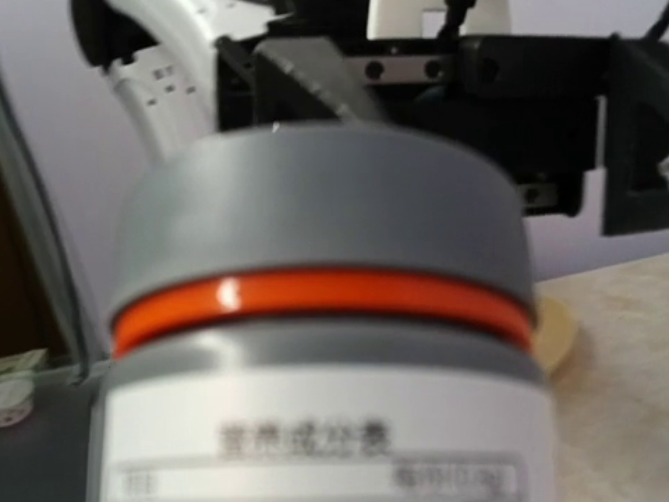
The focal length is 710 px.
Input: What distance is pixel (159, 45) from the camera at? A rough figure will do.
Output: 528mm
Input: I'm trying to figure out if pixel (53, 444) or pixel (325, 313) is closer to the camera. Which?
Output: pixel (325, 313)
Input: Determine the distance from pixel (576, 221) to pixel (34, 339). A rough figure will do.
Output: 681mm
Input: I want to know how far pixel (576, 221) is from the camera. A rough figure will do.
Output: 787mm
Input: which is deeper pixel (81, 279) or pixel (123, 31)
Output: pixel (81, 279)
